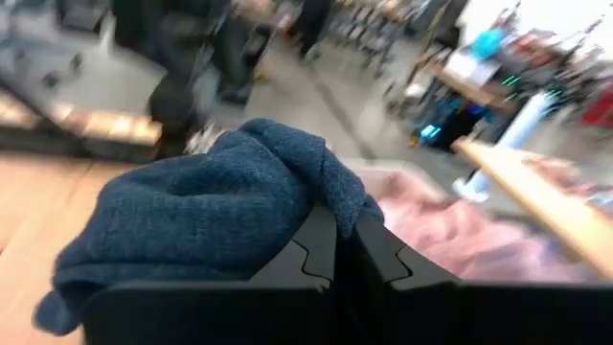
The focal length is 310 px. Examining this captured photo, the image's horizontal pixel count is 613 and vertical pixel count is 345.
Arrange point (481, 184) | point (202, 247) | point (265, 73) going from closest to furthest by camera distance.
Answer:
point (202, 247), point (481, 184), point (265, 73)

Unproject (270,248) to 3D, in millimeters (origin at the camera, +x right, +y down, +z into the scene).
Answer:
(-11, 24, 100)

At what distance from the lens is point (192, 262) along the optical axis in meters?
0.098

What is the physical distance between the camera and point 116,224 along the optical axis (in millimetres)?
97

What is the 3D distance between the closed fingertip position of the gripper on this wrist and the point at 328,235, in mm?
31

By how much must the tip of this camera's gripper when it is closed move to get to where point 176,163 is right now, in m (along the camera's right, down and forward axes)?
(-0.058, -0.022, 0.005)

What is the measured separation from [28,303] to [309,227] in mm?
443

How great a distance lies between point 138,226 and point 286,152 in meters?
0.054

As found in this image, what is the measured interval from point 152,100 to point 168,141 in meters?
0.090

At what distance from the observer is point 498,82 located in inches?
106.41

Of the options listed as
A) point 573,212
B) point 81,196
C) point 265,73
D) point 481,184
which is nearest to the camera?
point 81,196

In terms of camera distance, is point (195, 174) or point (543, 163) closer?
point (195, 174)

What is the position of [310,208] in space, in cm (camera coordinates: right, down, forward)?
(0.2, 1.2, 10.6)

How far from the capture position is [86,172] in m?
0.549

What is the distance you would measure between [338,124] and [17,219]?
2.804 metres

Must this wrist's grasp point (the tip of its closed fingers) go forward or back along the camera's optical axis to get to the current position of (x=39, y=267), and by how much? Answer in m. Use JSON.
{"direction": "forward", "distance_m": 0.282}

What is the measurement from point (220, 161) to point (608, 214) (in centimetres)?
139.0

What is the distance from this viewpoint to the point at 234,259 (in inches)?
3.86

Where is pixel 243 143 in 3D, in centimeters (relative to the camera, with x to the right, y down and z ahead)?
(-2.3, -1.1, 11.4)

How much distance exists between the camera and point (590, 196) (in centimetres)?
108.7

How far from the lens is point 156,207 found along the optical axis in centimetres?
9.9

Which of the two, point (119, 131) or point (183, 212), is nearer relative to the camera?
point (183, 212)

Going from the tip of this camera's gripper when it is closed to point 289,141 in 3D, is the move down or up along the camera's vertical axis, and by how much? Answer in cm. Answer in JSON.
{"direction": "up", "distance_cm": 3.0}

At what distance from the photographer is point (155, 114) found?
1.798 feet

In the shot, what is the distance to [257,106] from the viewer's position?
9.297 feet

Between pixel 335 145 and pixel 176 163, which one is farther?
pixel 335 145

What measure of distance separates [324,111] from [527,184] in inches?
93.02
